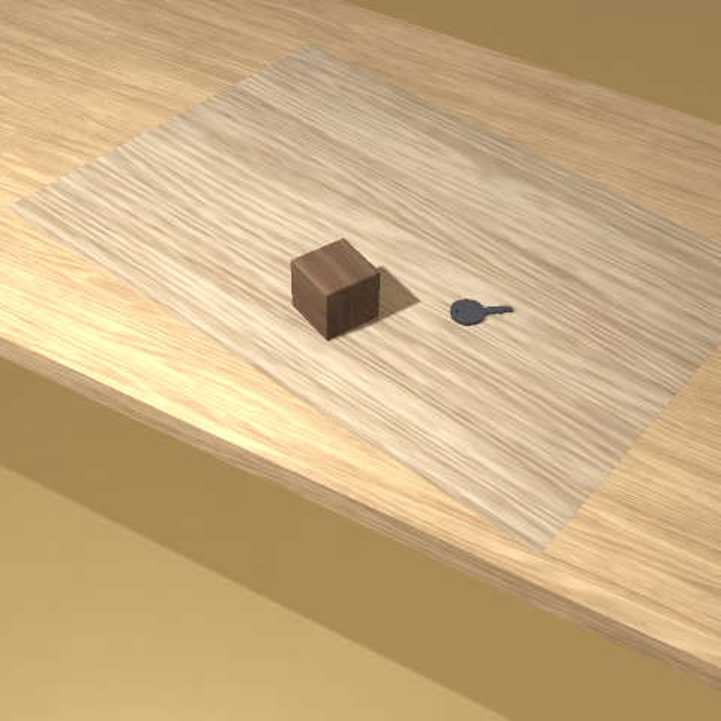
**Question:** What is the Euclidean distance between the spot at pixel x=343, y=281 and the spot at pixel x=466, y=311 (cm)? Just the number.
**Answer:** 11

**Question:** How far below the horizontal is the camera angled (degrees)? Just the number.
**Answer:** 46

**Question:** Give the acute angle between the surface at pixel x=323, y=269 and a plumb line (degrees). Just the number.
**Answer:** 90

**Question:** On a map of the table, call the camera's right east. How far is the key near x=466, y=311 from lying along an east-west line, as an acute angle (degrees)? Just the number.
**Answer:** 6

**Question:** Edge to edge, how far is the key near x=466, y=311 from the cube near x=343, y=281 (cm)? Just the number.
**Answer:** 6

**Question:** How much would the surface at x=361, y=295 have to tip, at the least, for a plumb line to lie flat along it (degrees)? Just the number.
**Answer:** 0

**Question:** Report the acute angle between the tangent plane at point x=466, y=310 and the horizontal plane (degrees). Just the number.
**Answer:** 1

